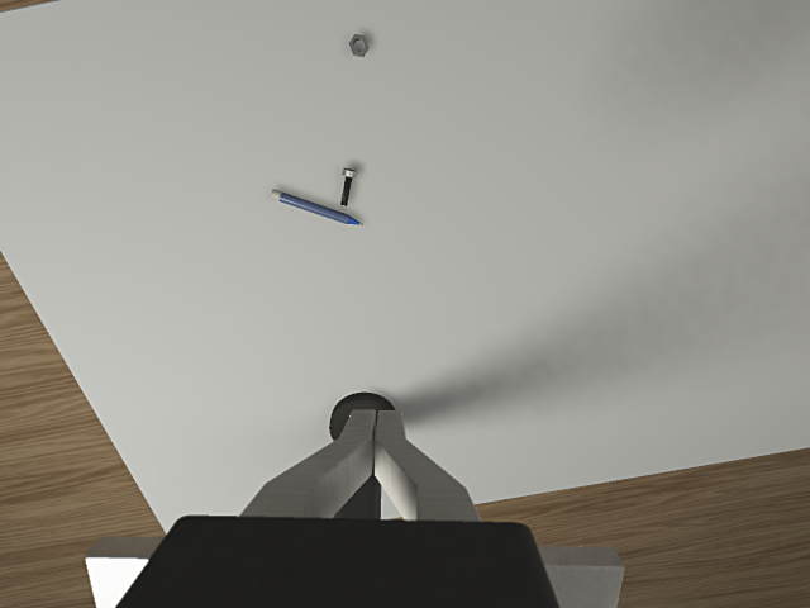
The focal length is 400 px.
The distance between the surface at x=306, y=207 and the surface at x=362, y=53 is 15.4 centimeters.
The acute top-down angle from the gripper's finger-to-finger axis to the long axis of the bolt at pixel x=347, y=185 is 77 deg.
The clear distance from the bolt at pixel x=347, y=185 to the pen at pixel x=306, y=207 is 0.8 centimeters.
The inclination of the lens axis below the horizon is 68 deg.
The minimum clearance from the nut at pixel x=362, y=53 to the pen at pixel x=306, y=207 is 14.4 centimeters.
